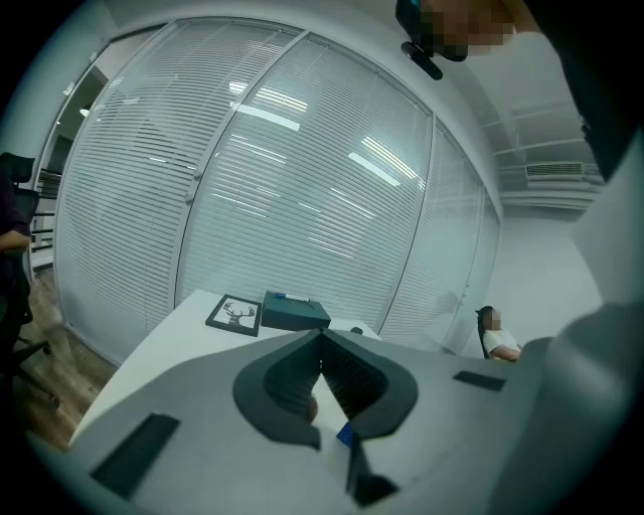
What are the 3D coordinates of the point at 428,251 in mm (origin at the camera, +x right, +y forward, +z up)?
(680, 853, 23)

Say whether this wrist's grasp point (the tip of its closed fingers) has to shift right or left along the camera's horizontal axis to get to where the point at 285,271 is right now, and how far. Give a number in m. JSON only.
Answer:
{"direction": "left", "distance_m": 0.155}

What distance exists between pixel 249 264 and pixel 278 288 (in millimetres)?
151

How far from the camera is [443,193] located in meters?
0.849

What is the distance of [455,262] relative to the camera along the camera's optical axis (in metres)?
1.002

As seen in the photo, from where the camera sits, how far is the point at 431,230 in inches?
33.01

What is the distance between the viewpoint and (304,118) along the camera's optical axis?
0.514 m

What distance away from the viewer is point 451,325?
3.876 ft

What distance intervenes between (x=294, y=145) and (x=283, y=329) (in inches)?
27.31

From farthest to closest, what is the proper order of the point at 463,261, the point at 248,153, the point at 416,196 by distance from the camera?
the point at 463,261 > the point at 416,196 > the point at 248,153

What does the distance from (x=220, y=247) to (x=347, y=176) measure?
1.950 feet

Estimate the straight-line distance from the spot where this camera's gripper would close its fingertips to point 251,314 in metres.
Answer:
0.454

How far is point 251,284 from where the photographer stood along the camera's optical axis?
55.6 cm

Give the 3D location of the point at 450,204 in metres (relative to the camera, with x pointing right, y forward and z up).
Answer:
(0.949, 0.890, 0.378)

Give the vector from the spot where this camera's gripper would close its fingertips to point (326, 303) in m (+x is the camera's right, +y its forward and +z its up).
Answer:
(0.013, 0.565, -0.166)

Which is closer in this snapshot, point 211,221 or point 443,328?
point 211,221

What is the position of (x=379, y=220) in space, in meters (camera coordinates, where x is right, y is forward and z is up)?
(0.282, 0.700, 0.170)

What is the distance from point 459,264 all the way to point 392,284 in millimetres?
826

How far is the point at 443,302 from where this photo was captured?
3.357 feet

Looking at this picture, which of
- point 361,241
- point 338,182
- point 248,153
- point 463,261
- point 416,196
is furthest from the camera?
point 463,261

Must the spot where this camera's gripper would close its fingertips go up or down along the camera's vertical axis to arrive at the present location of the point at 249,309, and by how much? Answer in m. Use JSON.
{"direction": "down", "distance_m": 0.137}

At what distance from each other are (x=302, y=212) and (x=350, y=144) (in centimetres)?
40.1

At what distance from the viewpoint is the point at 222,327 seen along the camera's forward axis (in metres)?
0.350

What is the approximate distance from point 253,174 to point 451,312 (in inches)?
71.18

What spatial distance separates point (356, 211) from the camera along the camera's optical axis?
65.4cm

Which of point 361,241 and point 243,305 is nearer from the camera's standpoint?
point 243,305
